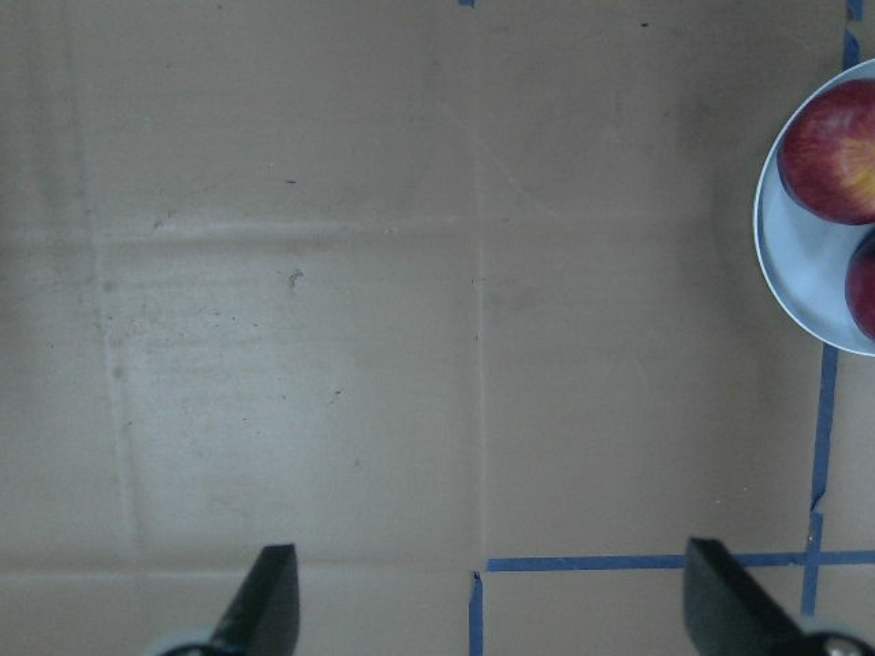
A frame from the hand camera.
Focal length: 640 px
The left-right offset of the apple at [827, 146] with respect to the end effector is 8 inches right.
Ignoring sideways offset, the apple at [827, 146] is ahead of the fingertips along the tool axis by 8 inches.
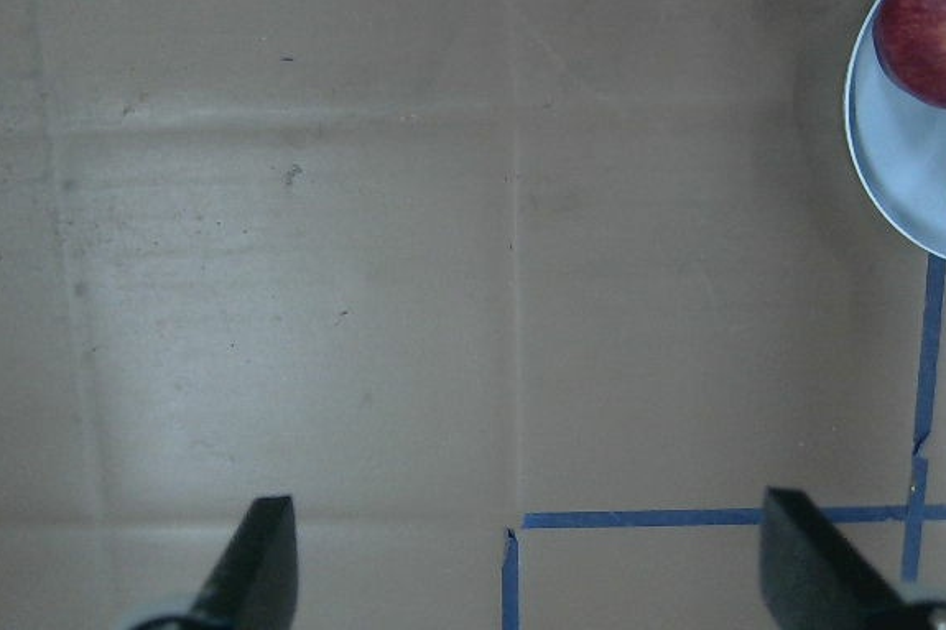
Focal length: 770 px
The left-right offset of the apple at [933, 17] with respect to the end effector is 8 inches right.
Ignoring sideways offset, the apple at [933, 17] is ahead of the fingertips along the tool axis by 8 inches.
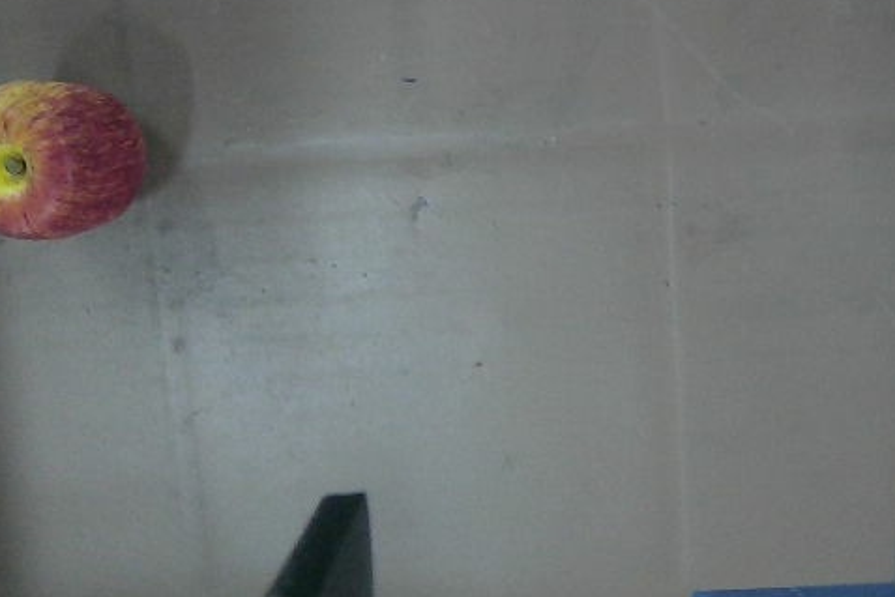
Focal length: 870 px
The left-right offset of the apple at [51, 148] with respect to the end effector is 9 inches left.
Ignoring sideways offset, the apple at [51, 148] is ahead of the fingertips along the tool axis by 8 inches.
